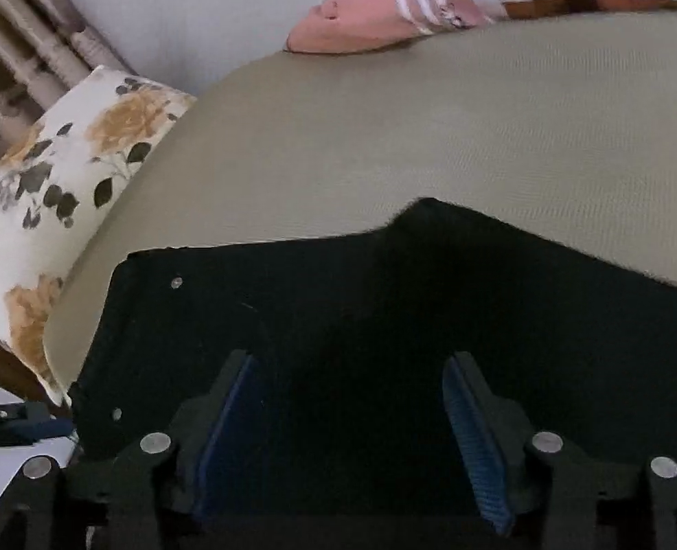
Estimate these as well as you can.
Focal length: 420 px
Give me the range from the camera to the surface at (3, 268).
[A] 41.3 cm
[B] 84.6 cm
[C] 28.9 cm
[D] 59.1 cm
[D]

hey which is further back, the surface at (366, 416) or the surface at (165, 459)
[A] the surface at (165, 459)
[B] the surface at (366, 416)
[B]

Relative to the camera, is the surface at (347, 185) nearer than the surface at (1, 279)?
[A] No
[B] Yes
[B]

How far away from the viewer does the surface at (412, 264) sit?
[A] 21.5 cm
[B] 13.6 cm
[A]

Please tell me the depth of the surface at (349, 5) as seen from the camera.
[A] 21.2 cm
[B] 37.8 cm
[B]

